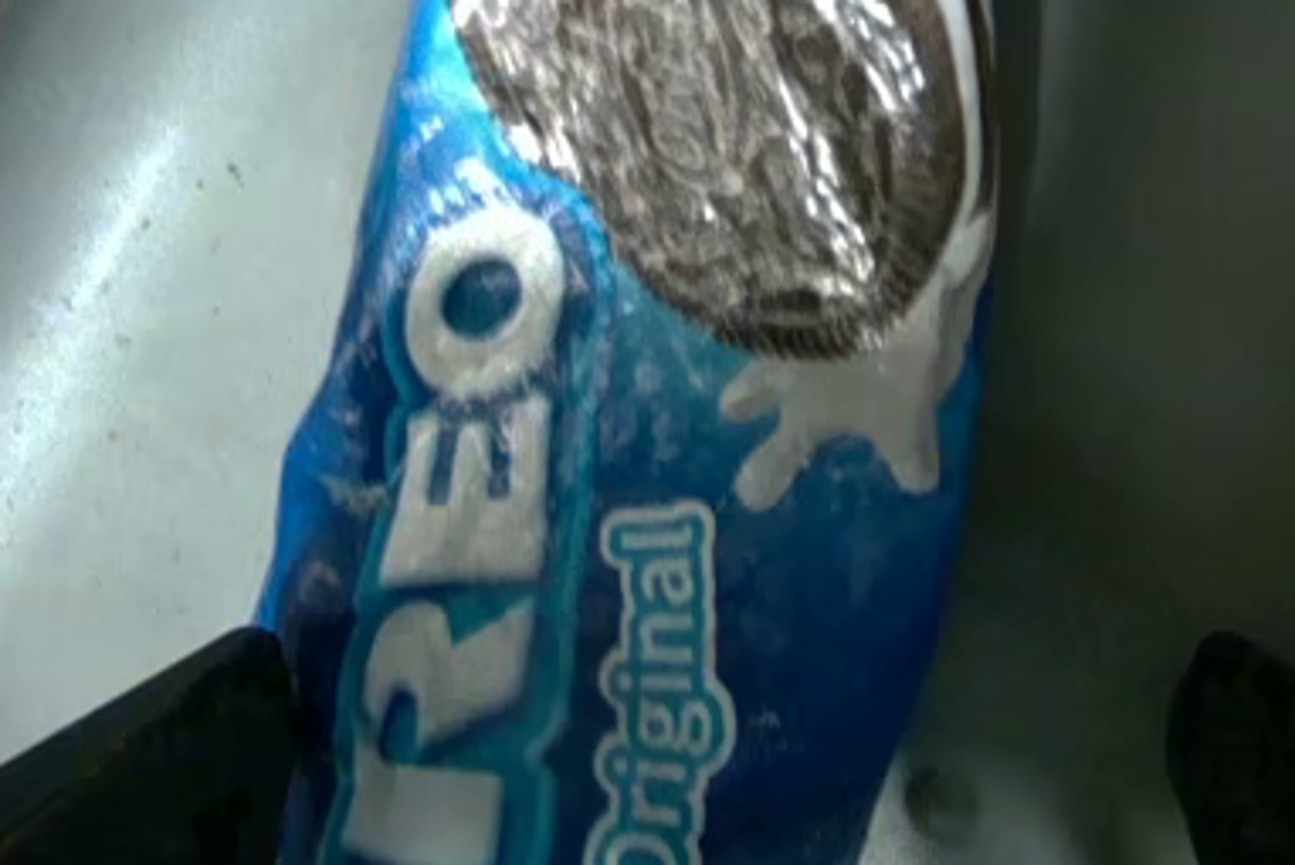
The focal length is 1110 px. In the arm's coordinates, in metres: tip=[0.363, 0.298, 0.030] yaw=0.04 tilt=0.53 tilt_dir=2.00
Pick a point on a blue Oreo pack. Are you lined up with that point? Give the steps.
Blue Oreo pack: pixel (622, 517)
Where the gripper would land: (722, 694)
Error right in the picture: about -0.004 m
Error up in the picture: about 0.017 m
Picture right, in the arm's axes = (cos(yaw), sin(yaw)) = (cos(0.04), sin(0.04)) = (0.999, 0.040)
Picture up, in the arm's axes = (-sin(yaw), cos(yaw)) = (-0.040, 0.999)
Move = error right * picture right + error up * picture up = -0.004 * (0.999, 0.040) + 0.017 * (-0.040, 0.999) = (-0.005, 0.017) m
New position = tip + move = (0.363, 0.298) + (-0.005, 0.017) = (0.358, 0.315) m
Length of the move = sqrt((-0.005)^2 + 0.017^2) = 0.018 m
Lined up (within 0.02 m)? 0.018 < 0.02, so yes
